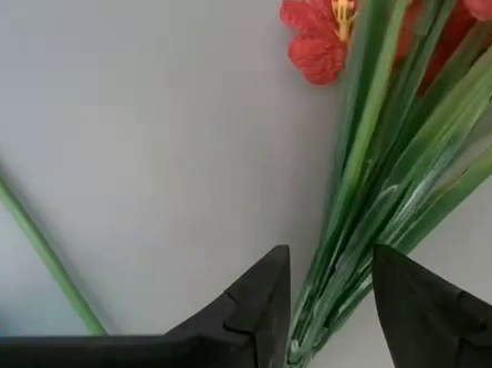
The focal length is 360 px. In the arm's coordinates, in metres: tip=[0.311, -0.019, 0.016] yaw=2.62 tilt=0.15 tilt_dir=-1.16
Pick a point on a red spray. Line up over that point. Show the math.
Red spray: pixel (404, 122)
Spot straight below the gripper: (333, 248)
Error right in the image ≈ 0.020 m
Error up in the image ≈ 0.041 m
Image right, in the arm's axes = (cos(yaw), sin(yaw)) = (cos(2.62), sin(2.62)) = (-0.867, 0.498)
Image up, in the arm's axes = (-sin(yaw), cos(yaw)) = (-0.498, -0.867)
Move = error right * image right + error up * image up = 0.020 * (-0.867, 0.498) + 0.041 * (-0.498, -0.867) = (-0.038, -0.026) m
New position = tip + move = (0.311, -0.019) + (-0.038, -0.026) = (0.273, -0.045) m
Distance to move = sqrt((-0.038)^2 + (-0.026)^2) = 0.046 m
Lined up before moving (within 0.02 m)? 0.046 >= 0.02, so no
